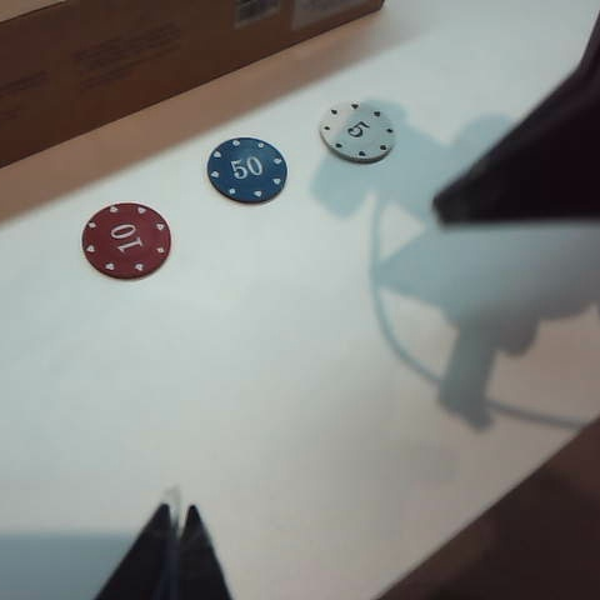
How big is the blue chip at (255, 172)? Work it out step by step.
True size ≈ 3.8 cm
Endpoints: (211, 158), (284, 182)
Size in the image = √((284 - 211)² + (182 - 158)²) = 77 px
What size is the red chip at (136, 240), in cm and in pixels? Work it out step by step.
True size ≈ 3.8 cm
Endpoints: (83, 240), (170, 240)
Size in the image = 170 - 83 = 87 px
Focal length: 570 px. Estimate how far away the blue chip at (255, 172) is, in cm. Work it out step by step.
Distance = focal length · true size / size in the image = 570 · 3.8 / 77 = 28.1 cm
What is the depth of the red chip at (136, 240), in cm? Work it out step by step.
Distance = focal length · true size / size in the image = 570 · 3.8 / 87 = 24.9 cm
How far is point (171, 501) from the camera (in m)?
0.204
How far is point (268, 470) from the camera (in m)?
0.212
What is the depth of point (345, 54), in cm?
32.0
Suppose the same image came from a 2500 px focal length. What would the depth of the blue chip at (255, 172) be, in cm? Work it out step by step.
Distance = focal length · true size / size in the image = 2500 · 3.8 / 77 = 123.4 cm
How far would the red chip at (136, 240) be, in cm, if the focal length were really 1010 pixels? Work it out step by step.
Distance = focal length · true size / size in the image = 1010 · 3.8 / 87 = 44.1 cm
